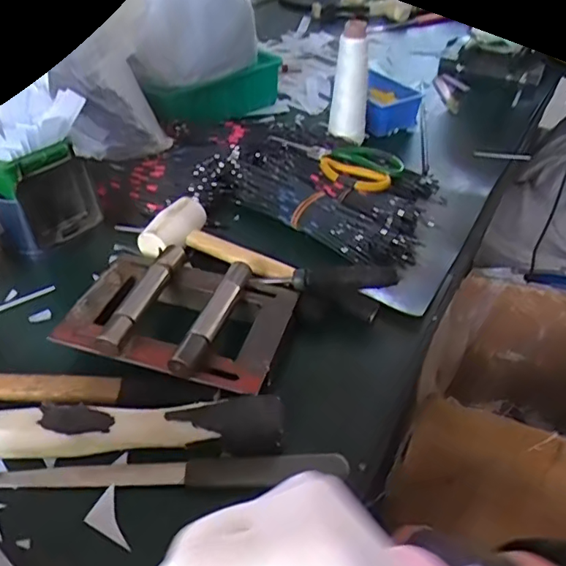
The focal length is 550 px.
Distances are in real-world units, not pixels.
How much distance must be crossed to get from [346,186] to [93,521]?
1.504ft

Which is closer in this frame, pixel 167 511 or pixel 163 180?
pixel 167 511

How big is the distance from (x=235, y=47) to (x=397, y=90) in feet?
0.898

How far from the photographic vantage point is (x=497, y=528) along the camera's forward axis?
3.228ft

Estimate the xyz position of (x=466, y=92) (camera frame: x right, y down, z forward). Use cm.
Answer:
(35.6, -36.9, 106.2)

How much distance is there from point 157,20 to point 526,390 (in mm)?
1086

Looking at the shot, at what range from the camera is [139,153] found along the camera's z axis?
71.9 cm

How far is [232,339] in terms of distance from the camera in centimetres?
53.6

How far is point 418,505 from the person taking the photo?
1.033 meters

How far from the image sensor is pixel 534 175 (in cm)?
110.4

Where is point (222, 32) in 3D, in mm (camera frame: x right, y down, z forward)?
(-88, -367, 804)

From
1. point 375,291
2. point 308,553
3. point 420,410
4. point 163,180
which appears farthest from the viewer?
point 420,410

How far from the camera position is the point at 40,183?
58.1 centimetres

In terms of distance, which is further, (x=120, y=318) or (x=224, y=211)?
(x=224, y=211)

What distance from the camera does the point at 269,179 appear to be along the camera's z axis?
27.03 inches

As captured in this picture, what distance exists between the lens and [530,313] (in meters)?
1.099

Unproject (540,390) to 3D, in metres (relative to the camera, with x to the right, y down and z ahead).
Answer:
(0.601, 0.252, 1.281)

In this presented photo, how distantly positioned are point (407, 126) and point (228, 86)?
0.298 m

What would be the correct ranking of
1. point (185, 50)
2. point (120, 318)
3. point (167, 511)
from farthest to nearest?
point (185, 50) → point (120, 318) → point (167, 511)

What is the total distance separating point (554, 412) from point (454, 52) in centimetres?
87.5

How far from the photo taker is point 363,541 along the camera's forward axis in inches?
7.69

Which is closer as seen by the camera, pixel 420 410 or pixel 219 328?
pixel 219 328

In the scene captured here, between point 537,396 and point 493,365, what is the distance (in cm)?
22.0
